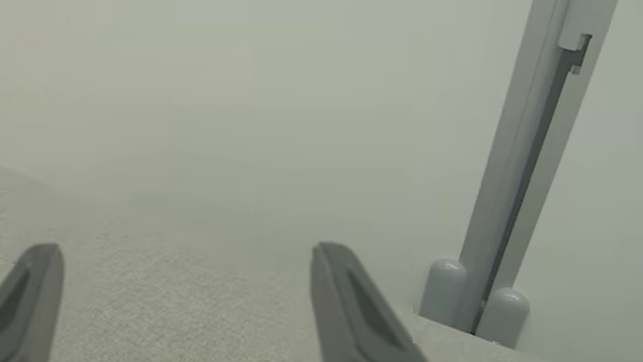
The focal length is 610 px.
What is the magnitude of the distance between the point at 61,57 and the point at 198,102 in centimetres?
24.0

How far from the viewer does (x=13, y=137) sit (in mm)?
956

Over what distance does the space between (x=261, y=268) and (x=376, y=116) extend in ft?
0.992

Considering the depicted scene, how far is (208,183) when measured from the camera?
0.828m

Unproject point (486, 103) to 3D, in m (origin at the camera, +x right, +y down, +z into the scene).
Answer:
(0.156, -0.075, 0.658)

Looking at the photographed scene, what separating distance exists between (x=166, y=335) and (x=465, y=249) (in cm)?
44.7

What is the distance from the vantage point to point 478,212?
2.310 ft

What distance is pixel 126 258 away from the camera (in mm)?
426

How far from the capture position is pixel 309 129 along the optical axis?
74.0cm

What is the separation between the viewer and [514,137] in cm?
66.1

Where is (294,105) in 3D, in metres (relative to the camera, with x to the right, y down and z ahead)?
(-0.034, -0.088, 0.735)

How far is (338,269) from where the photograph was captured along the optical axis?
3.83 inches

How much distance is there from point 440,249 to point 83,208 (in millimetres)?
415

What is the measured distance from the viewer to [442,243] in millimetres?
733

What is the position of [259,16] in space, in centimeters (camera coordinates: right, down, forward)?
(-7.2, -18.7, 71.0)

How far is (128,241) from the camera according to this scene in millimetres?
448
